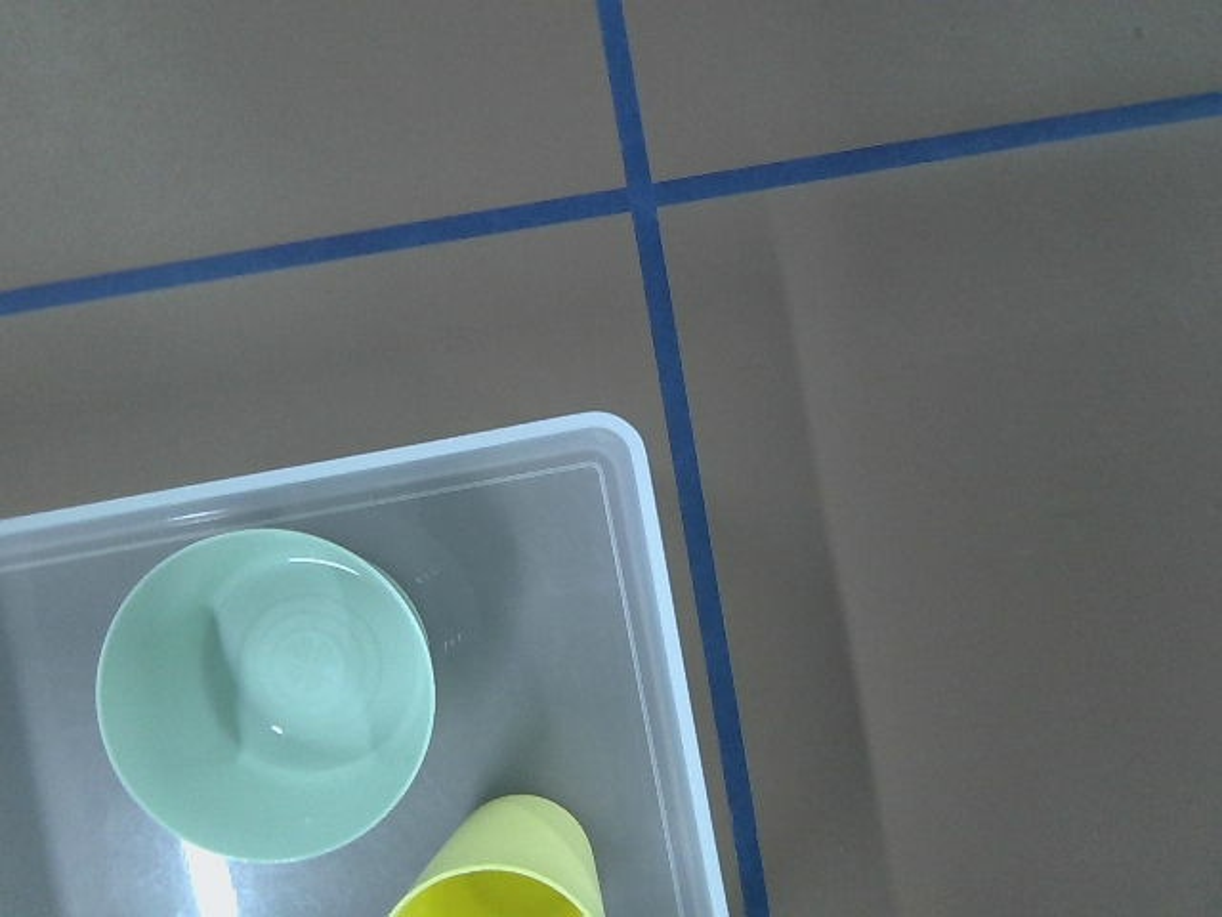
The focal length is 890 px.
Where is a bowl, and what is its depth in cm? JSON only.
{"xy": [264, 694], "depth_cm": 35.3}
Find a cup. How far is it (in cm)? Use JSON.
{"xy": [501, 866], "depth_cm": 28.1}
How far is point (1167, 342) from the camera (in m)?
0.35
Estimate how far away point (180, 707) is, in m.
0.35
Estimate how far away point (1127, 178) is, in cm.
34.9
